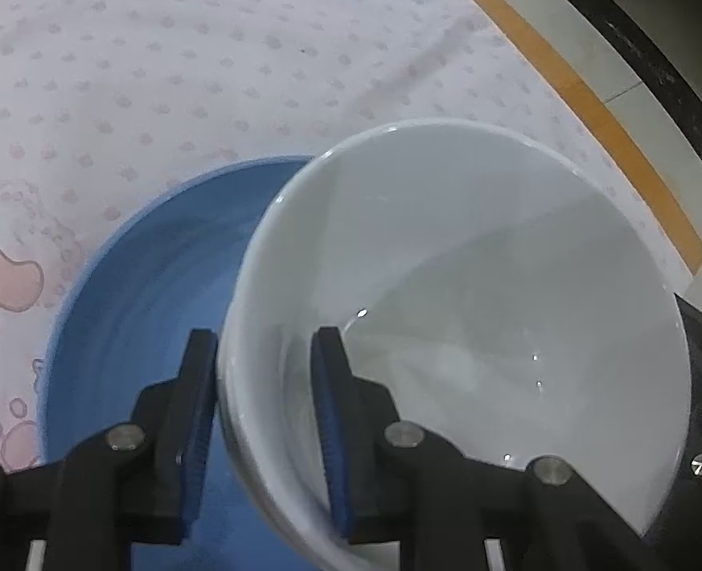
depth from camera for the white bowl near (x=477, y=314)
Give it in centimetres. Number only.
15.6
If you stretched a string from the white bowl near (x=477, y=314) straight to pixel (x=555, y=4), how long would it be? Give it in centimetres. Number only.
144.4
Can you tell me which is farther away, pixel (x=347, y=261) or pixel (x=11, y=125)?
pixel (x=11, y=125)
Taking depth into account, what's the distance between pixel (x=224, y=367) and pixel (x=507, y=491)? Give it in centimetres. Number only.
6.0
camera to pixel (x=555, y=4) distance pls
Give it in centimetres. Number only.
119.7
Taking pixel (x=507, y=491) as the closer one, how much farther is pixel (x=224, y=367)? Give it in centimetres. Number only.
2.3
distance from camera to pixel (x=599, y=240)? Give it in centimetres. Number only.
13.6
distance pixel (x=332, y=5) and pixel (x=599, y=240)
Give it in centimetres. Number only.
23.3
